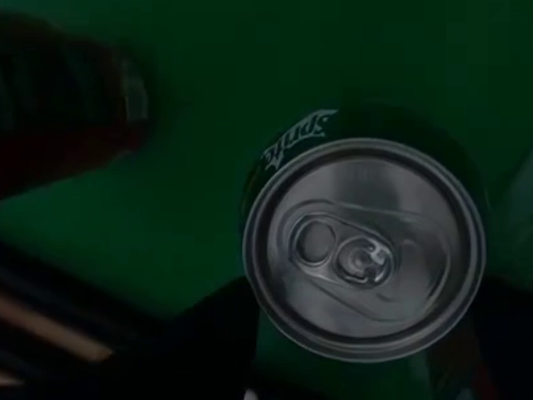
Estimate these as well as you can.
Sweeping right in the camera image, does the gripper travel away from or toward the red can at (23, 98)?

away from

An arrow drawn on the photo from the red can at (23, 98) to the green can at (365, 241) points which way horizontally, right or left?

right

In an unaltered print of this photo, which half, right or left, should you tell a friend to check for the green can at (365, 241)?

right

